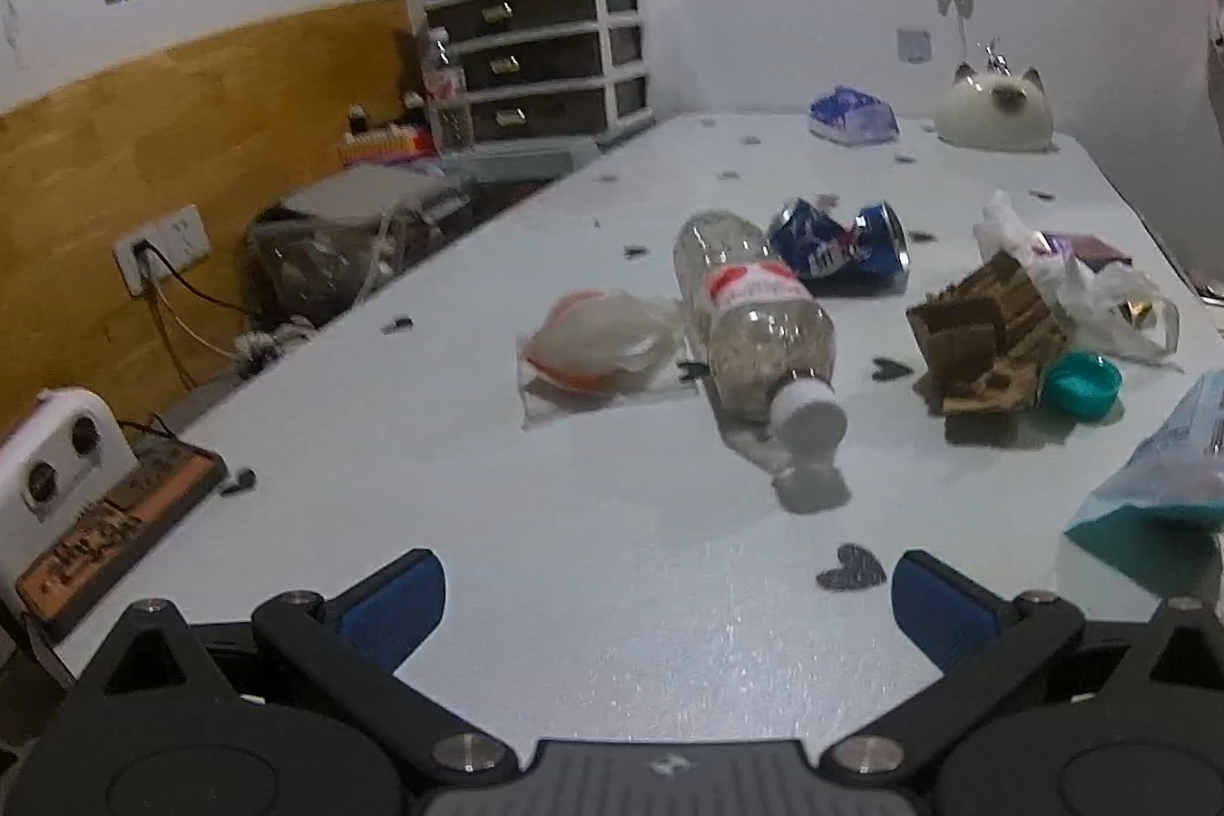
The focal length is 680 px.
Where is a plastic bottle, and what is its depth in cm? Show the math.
Location: (768, 339)
Endpoints: (706, 360), (825, 313)
Apparent size = √((825 − 706)² + (360 − 313)²) = 128 px
True size ≈ 6.4 cm
Distance = focal length × true size ÷ apparent size = 680 × 6.4 ÷ 128 = 34.0 cm
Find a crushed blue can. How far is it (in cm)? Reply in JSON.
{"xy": [863, 254], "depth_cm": 45.4}
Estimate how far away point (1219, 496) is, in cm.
19.5
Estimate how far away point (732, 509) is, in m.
0.298
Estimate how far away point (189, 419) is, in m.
0.851
